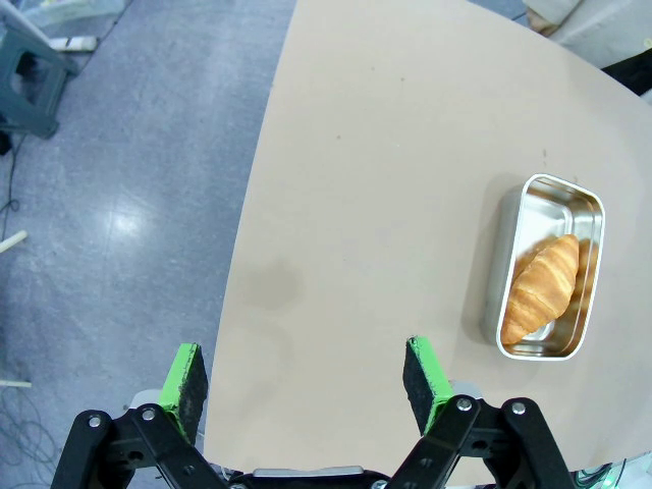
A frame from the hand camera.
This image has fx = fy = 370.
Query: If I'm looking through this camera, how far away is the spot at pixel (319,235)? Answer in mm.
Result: 358 mm
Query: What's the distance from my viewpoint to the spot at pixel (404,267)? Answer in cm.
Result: 36.7 cm
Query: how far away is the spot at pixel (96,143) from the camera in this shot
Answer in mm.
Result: 1146 mm
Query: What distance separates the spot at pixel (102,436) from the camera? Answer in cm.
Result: 7.3 cm
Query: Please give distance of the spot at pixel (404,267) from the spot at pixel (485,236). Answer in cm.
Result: 9.8 cm
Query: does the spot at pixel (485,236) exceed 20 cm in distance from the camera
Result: yes
